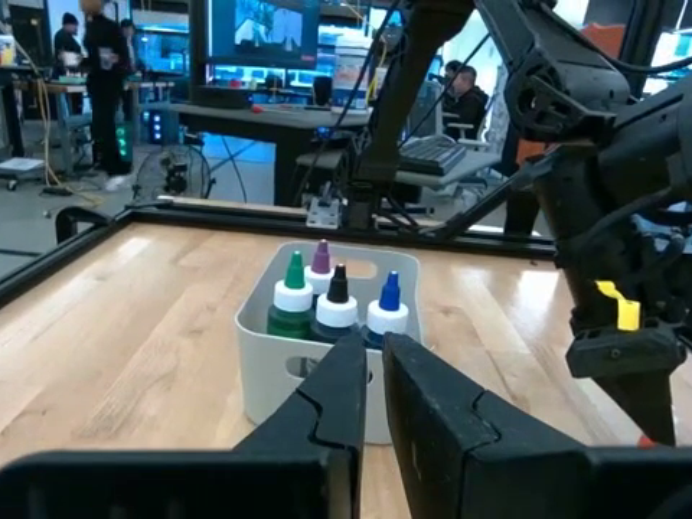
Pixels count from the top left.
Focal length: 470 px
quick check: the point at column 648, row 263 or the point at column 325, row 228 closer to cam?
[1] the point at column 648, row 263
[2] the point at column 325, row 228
1
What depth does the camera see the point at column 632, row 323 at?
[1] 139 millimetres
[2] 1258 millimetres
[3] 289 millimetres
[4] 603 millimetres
3
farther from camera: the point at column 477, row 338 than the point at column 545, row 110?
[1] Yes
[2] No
1
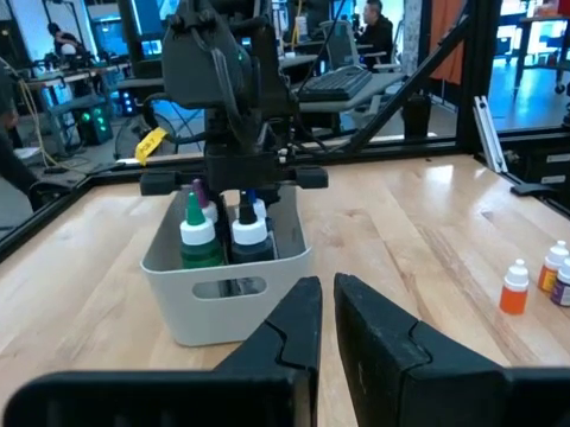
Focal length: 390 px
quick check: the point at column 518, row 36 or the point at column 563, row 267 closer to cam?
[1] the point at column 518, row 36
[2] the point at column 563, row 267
2
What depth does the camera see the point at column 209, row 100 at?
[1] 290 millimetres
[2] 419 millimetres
1
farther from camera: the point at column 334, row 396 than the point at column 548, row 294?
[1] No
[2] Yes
1
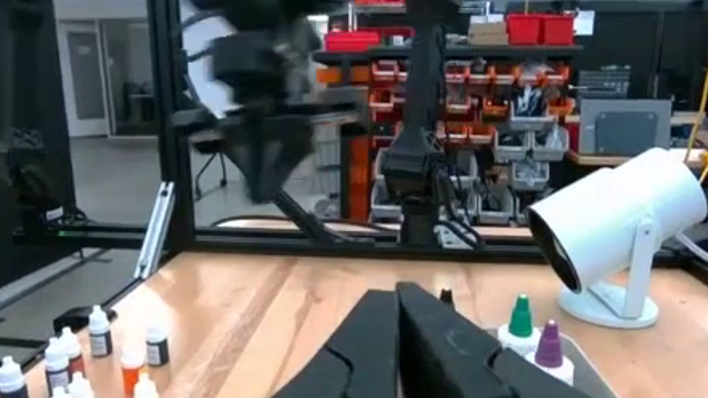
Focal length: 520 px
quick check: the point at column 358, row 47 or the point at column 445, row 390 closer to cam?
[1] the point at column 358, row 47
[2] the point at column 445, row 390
2
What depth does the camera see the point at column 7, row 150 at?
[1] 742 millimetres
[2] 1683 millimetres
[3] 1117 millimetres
1
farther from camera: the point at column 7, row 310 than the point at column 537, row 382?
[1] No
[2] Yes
2
